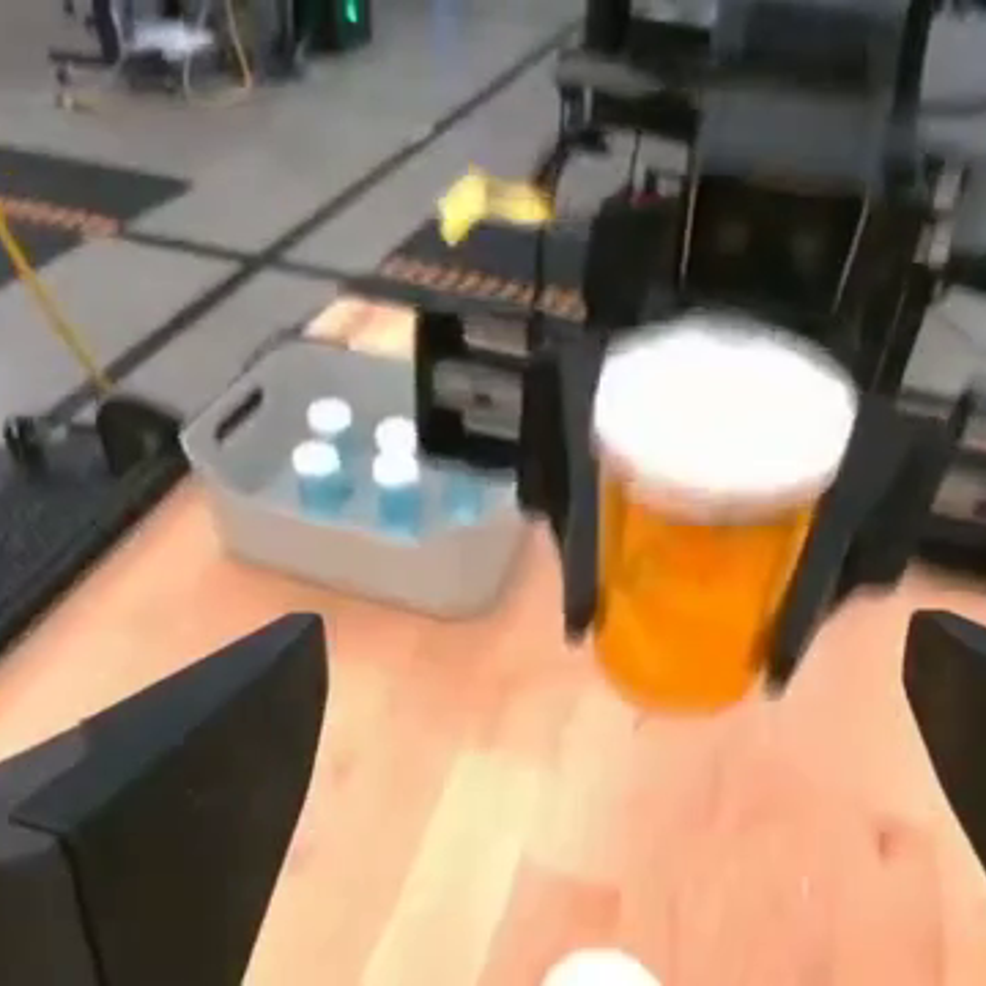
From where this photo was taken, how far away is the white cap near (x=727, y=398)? Approximately 6.1 inches
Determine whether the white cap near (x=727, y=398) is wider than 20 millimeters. Yes
